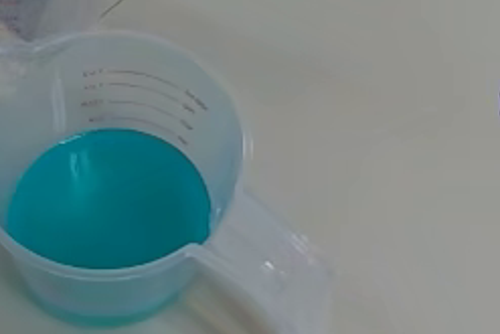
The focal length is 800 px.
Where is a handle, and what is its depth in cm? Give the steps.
Location: (268, 266)
Edges: (249, 310), (320, 256)
Span in the image = √((320 - 249)² + (310 - 256)²) = 89 px
True span ≈ 3.0 cm
Depth = focal length × true span / span in the image = 800 × 3.0 / 89 = 27.0 cm
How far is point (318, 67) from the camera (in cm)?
39.3
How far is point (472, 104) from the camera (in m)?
0.388
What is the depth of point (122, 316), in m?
0.291
